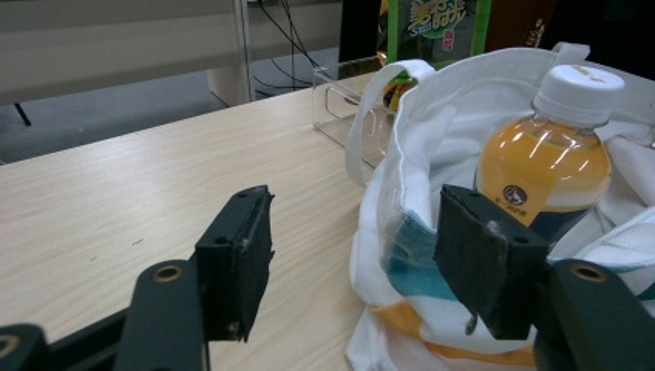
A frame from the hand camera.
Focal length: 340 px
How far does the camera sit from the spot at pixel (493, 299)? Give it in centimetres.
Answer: 7.4cm
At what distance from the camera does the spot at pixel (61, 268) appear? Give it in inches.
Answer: 10.2in
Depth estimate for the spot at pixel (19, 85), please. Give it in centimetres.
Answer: 117.4cm
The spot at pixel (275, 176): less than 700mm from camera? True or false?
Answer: true
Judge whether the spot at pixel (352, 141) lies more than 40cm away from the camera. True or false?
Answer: false
